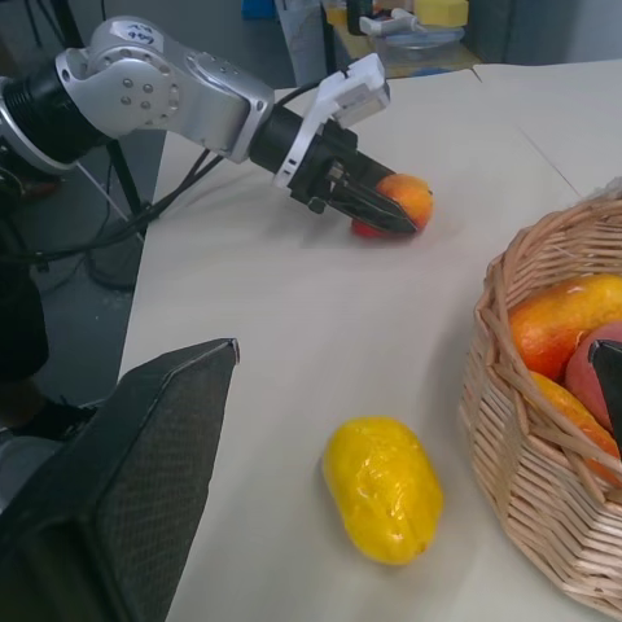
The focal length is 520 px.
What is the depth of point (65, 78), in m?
0.315
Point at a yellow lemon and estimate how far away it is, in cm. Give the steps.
Pixel: (379, 473)
Edges: (357, 419), (413, 558)
Span in pixels = √((413 − 357)² + (558 − 419)²) = 150 px
Real span ≈ 7.0 cm
Depth = focal length × real span ÷ span in pixels = 520 × 7.0 ÷ 150 = 24.3 cm
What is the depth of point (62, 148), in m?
0.342
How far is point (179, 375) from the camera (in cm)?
7.5
